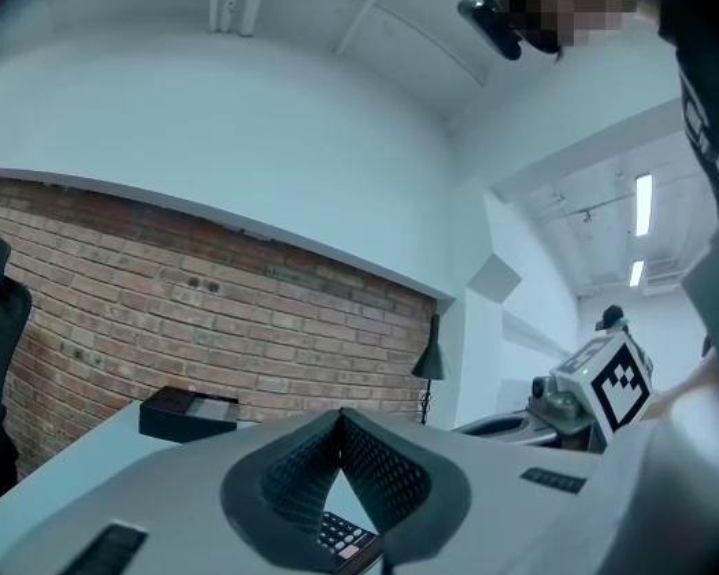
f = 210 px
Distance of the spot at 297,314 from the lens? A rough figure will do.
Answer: ~0.72 metres
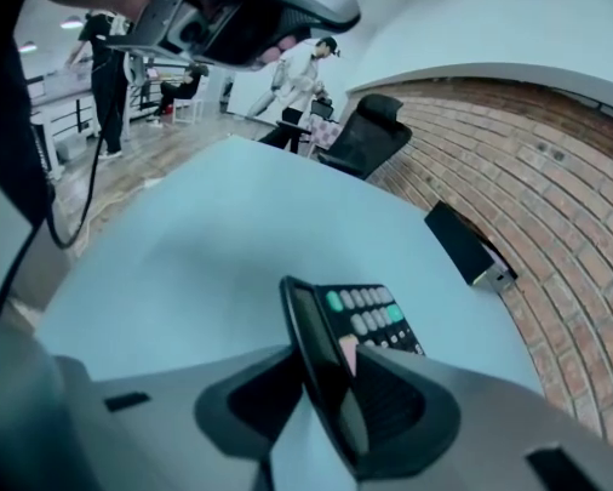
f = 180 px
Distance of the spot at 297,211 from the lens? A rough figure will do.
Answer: ~0.27 metres
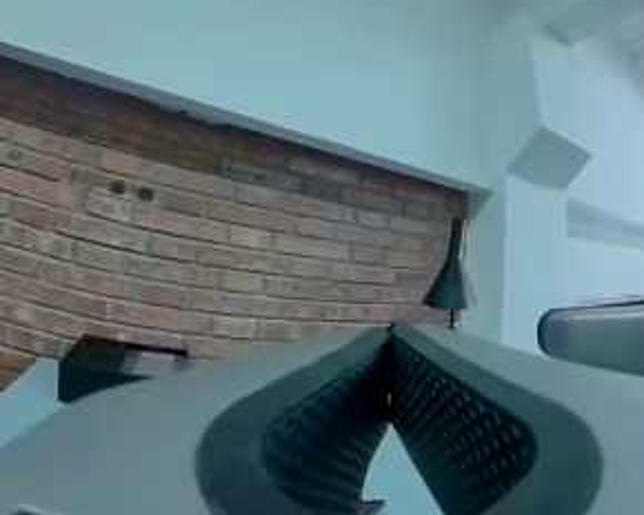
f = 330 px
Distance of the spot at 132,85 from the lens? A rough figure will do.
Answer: ~0.65 metres
